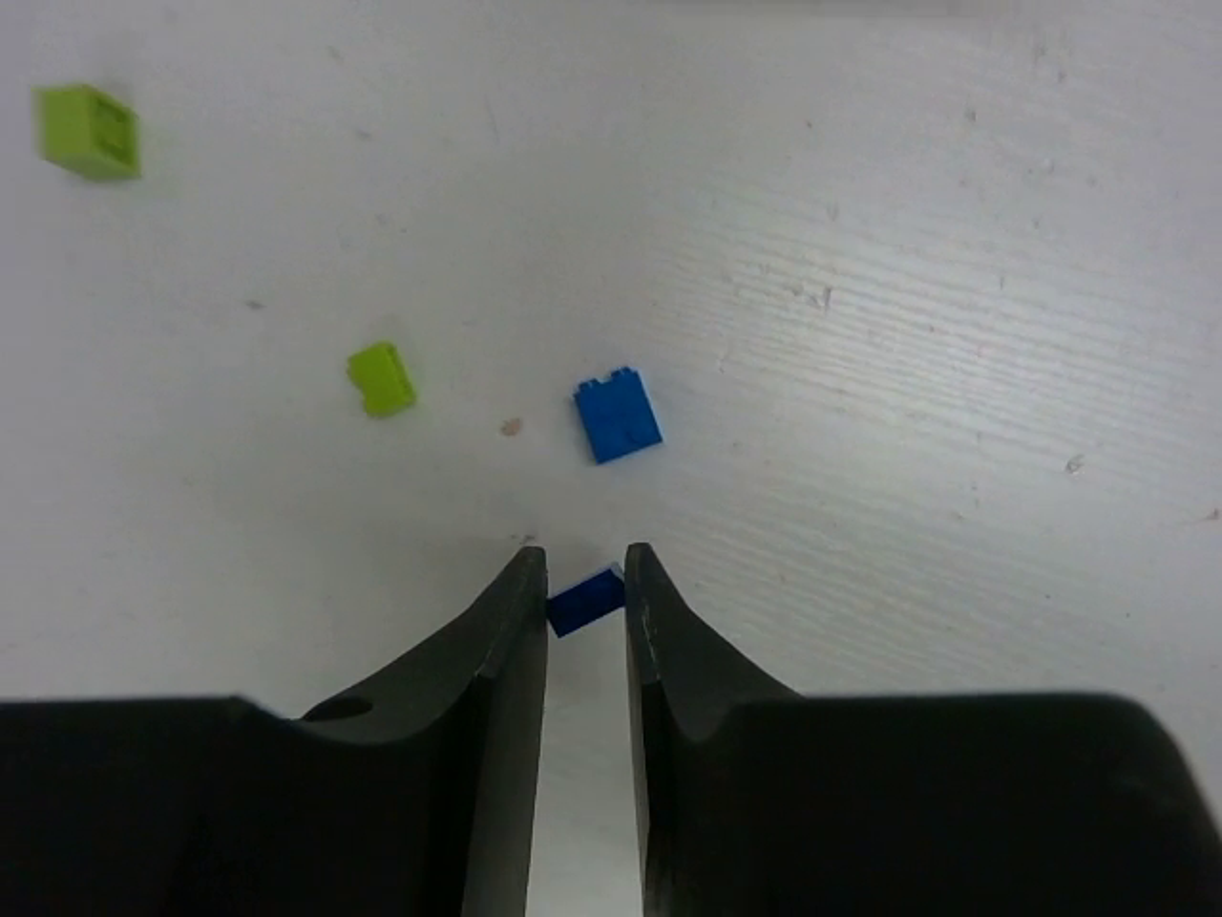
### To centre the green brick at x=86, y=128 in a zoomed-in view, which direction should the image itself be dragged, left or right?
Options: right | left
right

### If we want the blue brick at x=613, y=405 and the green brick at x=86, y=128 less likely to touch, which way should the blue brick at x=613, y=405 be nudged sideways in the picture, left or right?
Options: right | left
right

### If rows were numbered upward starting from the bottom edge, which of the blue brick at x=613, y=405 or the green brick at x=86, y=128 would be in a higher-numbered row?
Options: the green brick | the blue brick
the green brick

